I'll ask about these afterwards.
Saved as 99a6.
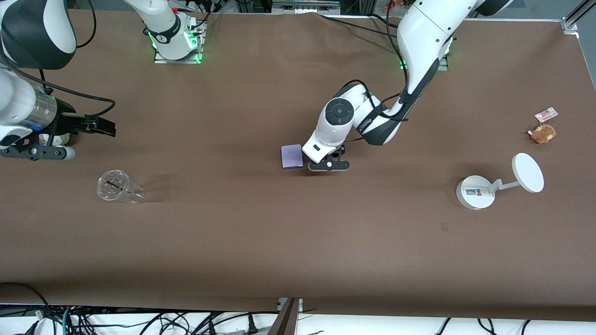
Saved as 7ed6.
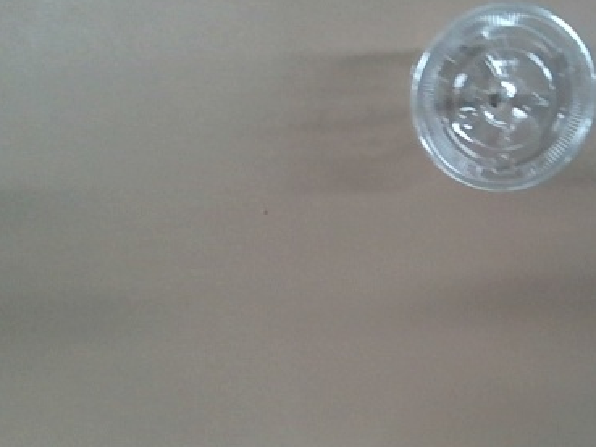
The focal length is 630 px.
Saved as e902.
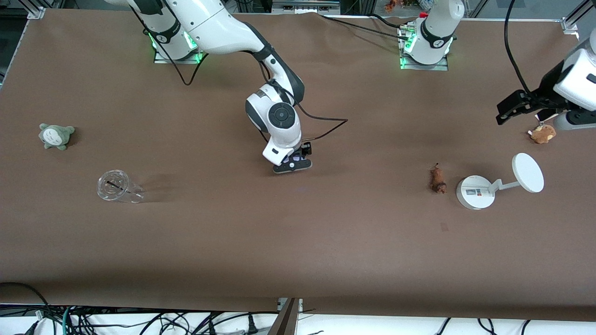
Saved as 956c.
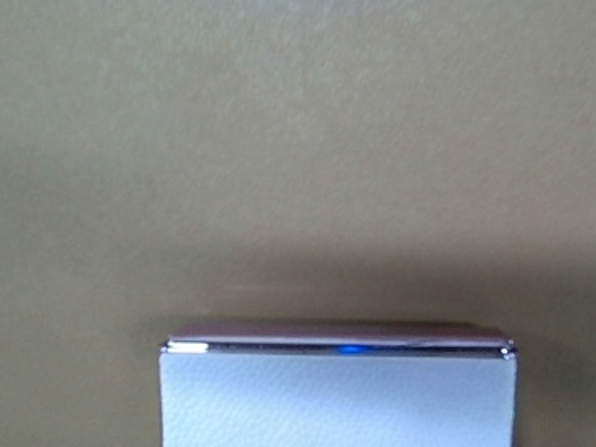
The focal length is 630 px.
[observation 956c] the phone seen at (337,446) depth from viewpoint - 4.9 inches
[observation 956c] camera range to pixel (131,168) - 5.8 inches
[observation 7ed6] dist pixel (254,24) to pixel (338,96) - 3.0 inches
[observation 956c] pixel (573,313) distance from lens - 5.2 inches
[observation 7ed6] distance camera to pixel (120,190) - 20.1 inches
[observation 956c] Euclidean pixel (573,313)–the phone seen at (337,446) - 2.4 inches
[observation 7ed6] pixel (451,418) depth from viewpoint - 21.1 inches
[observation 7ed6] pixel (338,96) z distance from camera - 18.5 inches
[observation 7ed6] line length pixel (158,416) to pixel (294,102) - 11.8 inches
